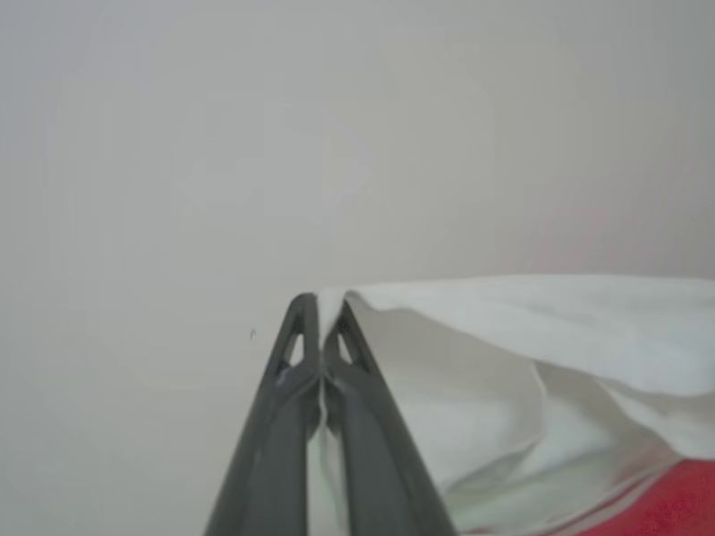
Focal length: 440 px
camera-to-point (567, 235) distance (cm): 37.0
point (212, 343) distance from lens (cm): 35.9
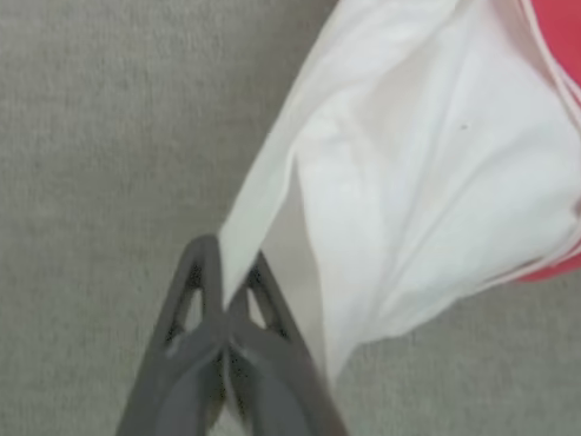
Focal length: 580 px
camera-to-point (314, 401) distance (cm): 6.9
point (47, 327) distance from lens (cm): 19.9
